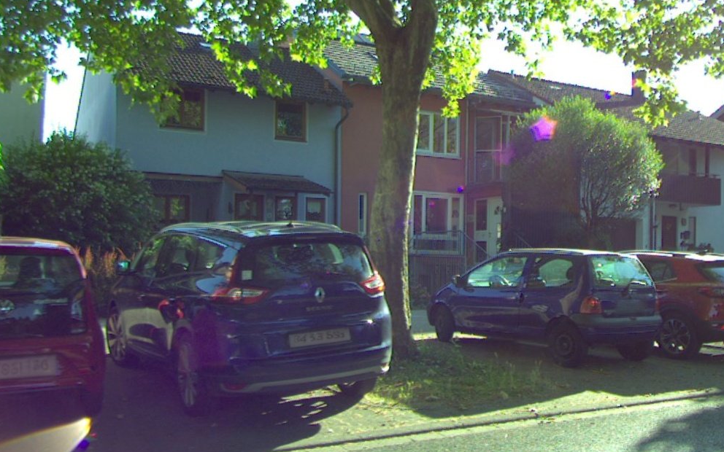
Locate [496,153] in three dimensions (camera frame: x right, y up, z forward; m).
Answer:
(4.79, 2.47, 25.70)

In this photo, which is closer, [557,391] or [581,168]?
[557,391]

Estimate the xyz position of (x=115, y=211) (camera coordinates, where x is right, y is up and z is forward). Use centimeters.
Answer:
(-595, 33, 1728)

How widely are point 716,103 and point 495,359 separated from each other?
38809mm

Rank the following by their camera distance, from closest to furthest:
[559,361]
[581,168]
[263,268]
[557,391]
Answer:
[263,268]
[557,391]
[559,361]
[581,168]

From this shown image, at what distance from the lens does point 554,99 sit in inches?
862

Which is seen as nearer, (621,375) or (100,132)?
(621,375)

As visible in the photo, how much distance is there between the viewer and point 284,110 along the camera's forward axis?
25.5 m

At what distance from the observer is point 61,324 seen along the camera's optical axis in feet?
18.6

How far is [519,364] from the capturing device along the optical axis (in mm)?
8809

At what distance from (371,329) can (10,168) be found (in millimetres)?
13746

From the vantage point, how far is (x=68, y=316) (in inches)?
229

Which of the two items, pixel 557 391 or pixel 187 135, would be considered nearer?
pixel 557 391

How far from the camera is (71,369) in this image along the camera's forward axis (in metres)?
5.68

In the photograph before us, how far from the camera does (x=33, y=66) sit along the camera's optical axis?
34.4 feet

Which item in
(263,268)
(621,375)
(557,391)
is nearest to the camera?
(263,268)

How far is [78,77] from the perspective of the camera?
84.1ft

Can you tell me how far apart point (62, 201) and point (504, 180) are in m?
12.9

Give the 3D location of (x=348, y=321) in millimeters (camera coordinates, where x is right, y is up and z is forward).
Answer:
(-117, -787, 6080)

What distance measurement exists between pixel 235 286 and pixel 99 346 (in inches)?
48.1

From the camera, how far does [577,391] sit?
740 cm

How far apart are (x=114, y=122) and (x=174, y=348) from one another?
15.0m

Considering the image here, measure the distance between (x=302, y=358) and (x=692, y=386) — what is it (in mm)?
4630
